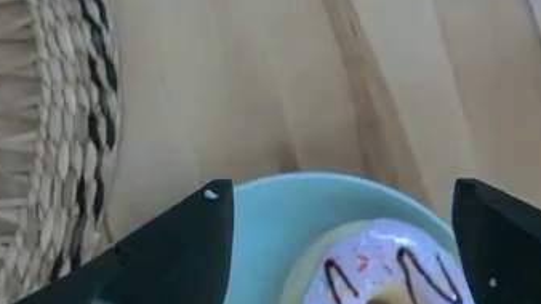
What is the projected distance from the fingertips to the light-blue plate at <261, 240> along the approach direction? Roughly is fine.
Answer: 4 inches
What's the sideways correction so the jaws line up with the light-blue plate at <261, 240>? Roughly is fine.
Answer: left by 1 inch
